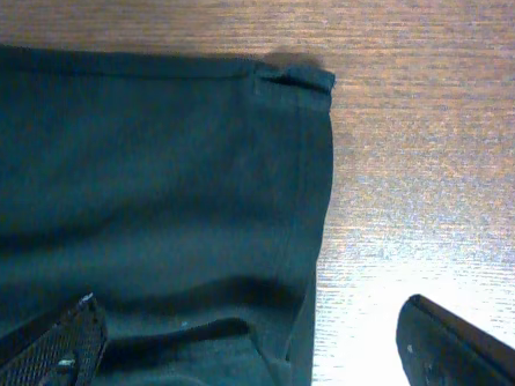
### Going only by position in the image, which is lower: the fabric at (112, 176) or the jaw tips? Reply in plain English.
In the image, the jaw tips appear lower than the fabric at (112, 176).

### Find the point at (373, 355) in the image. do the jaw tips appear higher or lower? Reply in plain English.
The jaw tips are higher in the image.

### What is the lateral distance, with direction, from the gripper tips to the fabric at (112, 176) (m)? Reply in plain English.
The lateral offset of the fabric at (112, 176) from the gripper fingertips is 0.081 metres left.

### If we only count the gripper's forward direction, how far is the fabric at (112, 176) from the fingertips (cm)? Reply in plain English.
Along the gripper's pointing direction, the fabric at (112, 176) lies ahead of the fingertips by 12.7 centimetres.

